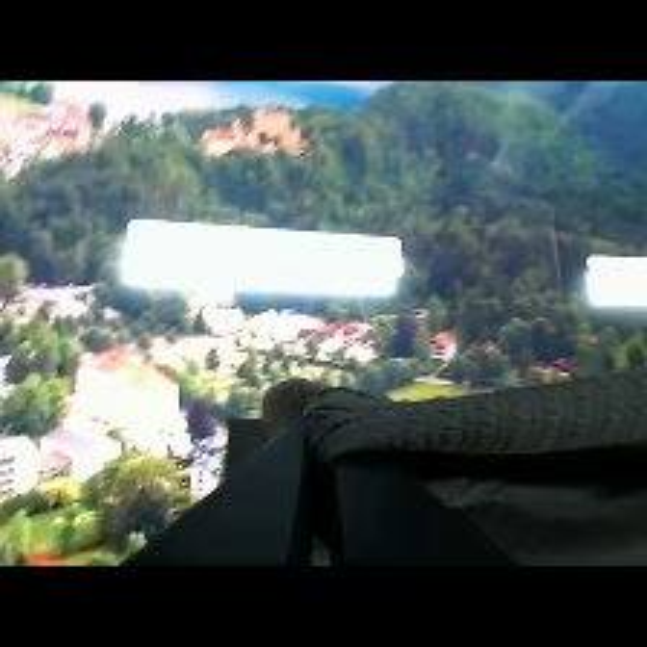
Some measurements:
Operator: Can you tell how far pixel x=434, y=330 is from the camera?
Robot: Around 50.0 centimetres.
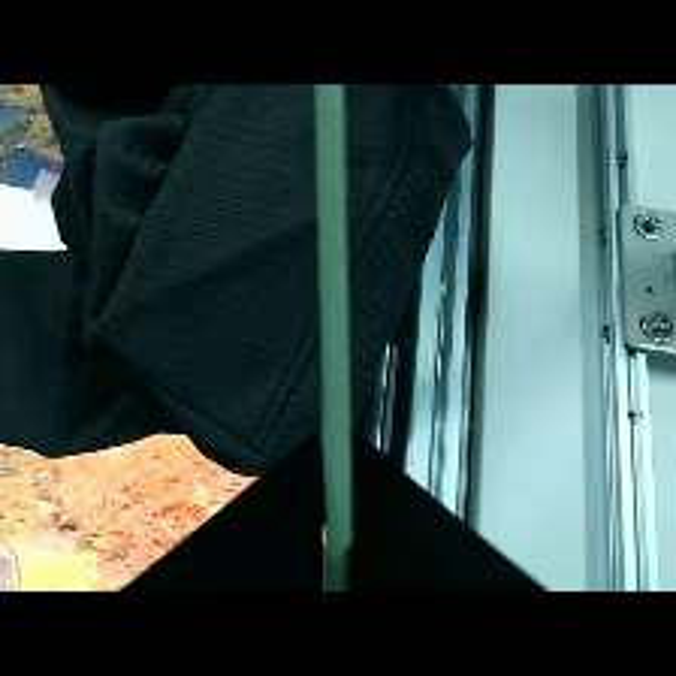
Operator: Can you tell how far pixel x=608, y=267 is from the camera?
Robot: Around 43.8 centimetres.
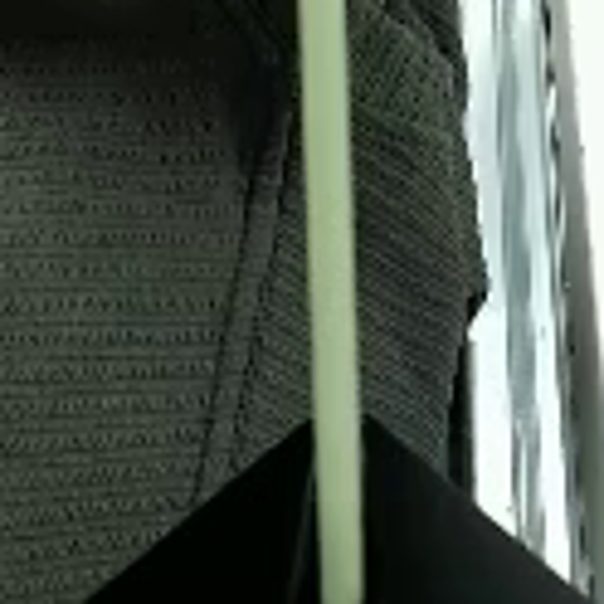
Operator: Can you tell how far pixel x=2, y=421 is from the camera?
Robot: Around 21.3 centimetres.
